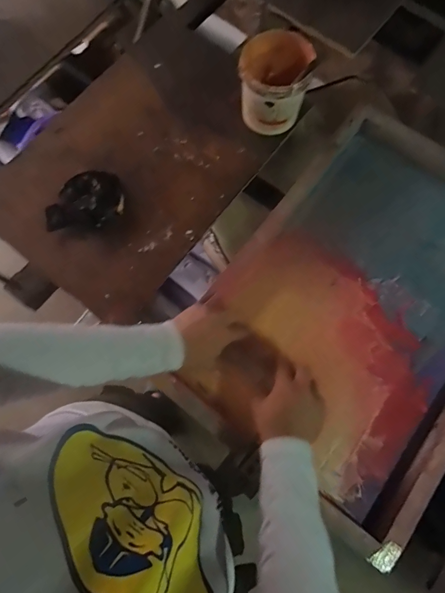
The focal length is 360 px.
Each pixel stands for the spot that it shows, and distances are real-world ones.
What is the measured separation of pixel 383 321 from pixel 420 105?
1.48 meters

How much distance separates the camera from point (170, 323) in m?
0.53

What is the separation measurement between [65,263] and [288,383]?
0.46m

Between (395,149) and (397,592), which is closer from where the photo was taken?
(395,149)

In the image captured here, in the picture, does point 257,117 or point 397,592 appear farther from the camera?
point 397,592

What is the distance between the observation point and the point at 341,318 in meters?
0.63

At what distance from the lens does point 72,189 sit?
0.67m

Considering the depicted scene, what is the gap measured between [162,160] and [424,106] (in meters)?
1.48

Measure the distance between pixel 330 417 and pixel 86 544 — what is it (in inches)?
17.40

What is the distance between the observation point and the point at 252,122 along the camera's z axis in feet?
2.37

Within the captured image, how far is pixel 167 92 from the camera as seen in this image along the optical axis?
0.75m

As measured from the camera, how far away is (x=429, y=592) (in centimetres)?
125.3

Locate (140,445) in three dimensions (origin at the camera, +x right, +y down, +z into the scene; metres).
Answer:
(-0.099, 0.180, 0.435)

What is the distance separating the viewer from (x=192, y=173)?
0.71m

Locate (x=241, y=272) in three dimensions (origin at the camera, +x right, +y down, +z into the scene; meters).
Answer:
(0.032, -0.041, 0.621)

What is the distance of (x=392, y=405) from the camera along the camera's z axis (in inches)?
23.19

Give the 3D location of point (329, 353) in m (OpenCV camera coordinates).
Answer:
(0.182, 0.097, 0.613)

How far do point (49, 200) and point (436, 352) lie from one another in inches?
30.31

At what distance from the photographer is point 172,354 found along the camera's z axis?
1.630ft

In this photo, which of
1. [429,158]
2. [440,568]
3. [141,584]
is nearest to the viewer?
[141,584]

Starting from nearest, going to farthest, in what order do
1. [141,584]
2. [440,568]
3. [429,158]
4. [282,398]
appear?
[141,584]
[282,398]
[429,158]
[440,568]

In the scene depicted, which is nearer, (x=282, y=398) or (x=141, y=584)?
(x=141, y=584)

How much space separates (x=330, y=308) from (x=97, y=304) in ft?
1.36
